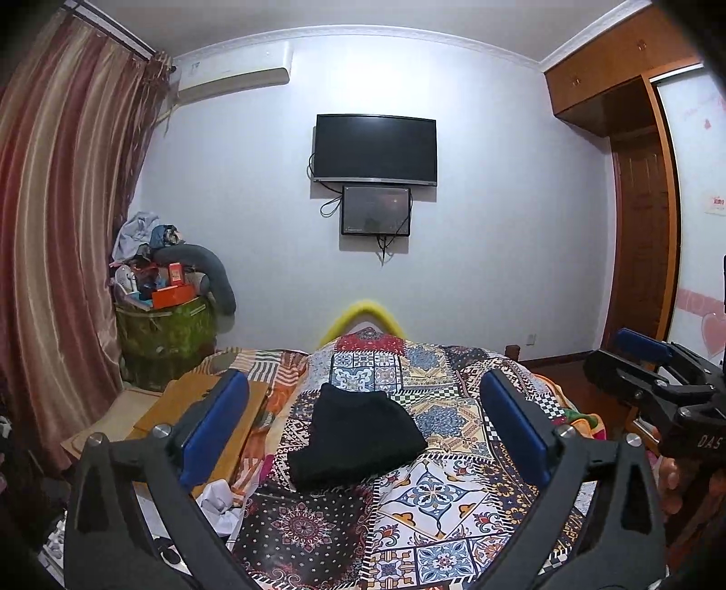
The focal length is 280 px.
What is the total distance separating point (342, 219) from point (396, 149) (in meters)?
0.52

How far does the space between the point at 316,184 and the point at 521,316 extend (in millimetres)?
1650

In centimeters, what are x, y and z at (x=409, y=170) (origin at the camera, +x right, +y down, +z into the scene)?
(25.8, -71.0, 147.5)

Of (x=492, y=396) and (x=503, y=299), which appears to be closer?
(x=492, y=396)

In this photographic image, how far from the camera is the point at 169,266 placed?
1.23m

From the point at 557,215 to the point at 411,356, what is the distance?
166.5cm

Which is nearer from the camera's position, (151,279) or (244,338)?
(151,279)

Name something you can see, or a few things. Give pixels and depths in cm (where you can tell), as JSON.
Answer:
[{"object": "wardrobe", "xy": [697, 249]}, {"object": "black pants", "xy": [359, 436], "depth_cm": 53.2}, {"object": "patchwork bedspread", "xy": [436, 495], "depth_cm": 33.8}, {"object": "curtain", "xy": [59, 254]}, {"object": "TV", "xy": [377, 150], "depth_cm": 144.0}]

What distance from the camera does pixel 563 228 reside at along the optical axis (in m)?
1.66

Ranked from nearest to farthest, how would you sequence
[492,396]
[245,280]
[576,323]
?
[492,396] < [245,280] < [576,323]

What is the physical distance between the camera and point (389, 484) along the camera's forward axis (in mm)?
406

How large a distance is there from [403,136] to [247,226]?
1.07 m

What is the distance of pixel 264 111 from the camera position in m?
1.41

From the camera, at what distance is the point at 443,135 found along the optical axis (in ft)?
4.91

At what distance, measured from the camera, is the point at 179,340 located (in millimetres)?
1240

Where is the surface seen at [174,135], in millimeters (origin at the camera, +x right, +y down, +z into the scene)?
(-1333, -1124, 1382)

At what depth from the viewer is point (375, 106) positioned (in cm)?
143.9

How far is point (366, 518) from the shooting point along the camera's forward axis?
34.3cm
